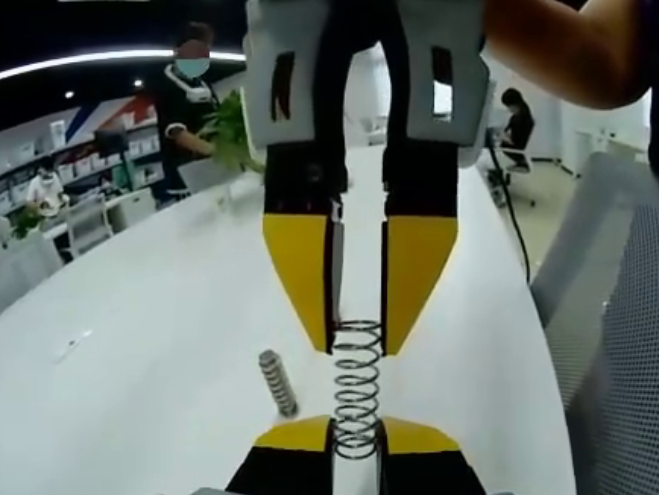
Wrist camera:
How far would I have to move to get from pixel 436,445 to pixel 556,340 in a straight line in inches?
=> 10.8 in.
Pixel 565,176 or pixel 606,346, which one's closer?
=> Pixel 606,346.
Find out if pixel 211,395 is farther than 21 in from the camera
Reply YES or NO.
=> NO.
